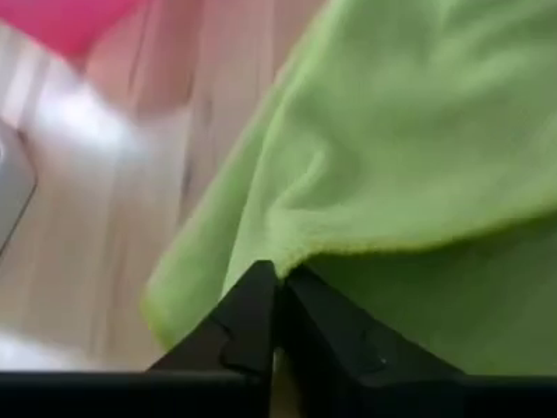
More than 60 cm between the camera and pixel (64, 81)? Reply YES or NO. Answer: NO
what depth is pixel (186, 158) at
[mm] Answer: 187
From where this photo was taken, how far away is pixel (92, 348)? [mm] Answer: 167
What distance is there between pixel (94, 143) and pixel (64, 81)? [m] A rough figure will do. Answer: 0.07
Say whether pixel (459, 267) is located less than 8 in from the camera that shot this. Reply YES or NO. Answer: YES
